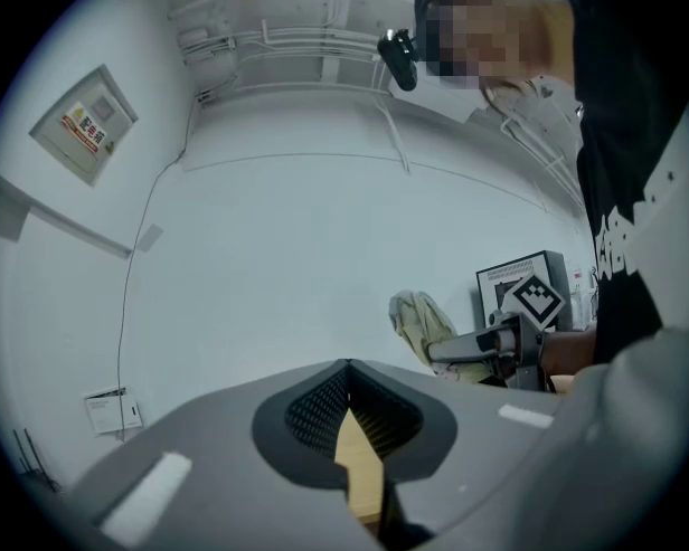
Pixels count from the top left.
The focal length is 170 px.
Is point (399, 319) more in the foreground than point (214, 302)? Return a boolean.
True

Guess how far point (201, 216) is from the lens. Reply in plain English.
Somewhere near 79.2 cm.

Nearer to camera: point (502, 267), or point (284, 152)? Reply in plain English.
Point (502, 267) is nearer the lens.

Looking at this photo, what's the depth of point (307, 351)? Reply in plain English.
Roughly 72.2 cm.

